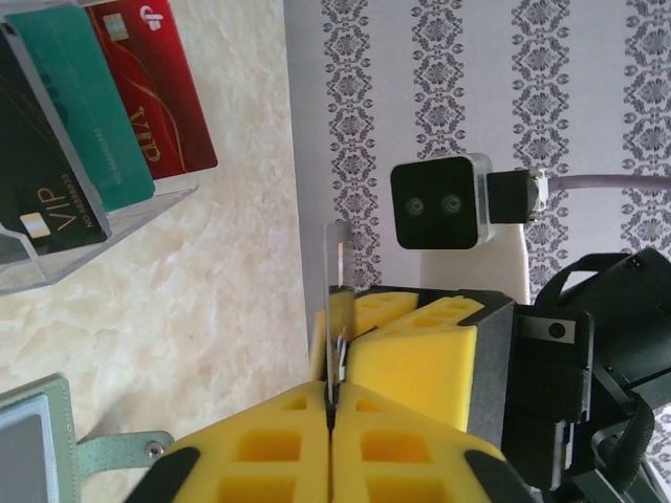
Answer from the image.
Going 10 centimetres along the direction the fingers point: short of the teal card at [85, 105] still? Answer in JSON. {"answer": true}
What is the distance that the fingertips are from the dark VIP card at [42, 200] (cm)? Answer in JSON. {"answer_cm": 15.7}
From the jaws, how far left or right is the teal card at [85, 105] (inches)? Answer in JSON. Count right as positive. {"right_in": -4.4}
